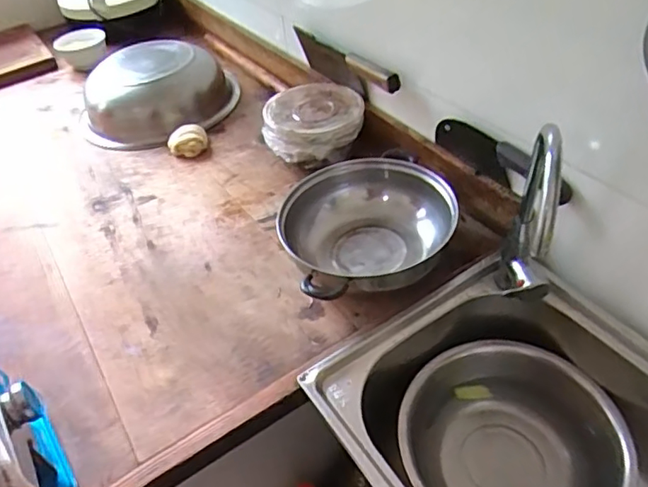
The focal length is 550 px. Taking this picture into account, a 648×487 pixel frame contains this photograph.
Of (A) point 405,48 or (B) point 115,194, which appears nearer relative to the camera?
(B) point 115,194

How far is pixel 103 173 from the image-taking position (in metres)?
1.090

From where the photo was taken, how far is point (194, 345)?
76.3cm

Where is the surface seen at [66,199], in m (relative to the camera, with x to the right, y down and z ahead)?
(-0.483, -0.083, 1.034)

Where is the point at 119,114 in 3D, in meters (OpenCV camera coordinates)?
(-0.430, -0.271, 1.158)

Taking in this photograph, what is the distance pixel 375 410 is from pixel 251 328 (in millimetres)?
218

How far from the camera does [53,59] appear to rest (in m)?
1.453

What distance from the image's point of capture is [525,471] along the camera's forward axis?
0.779 metres

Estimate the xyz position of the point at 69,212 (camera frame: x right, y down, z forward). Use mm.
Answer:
(-463, -57, 1005)

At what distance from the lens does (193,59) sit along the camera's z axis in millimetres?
1281

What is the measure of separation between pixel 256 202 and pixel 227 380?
36.9cm

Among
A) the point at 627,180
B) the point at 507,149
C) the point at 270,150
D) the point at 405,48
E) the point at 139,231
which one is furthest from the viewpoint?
the point at 405,48

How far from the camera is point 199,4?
1.623m

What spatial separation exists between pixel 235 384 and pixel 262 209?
1.147ft

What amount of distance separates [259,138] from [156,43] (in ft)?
1.240

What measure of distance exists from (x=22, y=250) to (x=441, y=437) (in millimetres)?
750

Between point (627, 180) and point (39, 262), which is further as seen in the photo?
point (39, 262)

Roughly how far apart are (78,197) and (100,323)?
33.8cm

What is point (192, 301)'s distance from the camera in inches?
32.81

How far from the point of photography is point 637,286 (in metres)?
0.706

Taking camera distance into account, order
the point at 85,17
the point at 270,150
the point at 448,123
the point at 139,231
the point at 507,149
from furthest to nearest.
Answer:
the point at 85,17, the point at 270,150, the point at 139,231, the point at 448,123, the point at 507,149

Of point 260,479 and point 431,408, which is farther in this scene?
point 260,479

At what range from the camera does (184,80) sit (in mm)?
1220
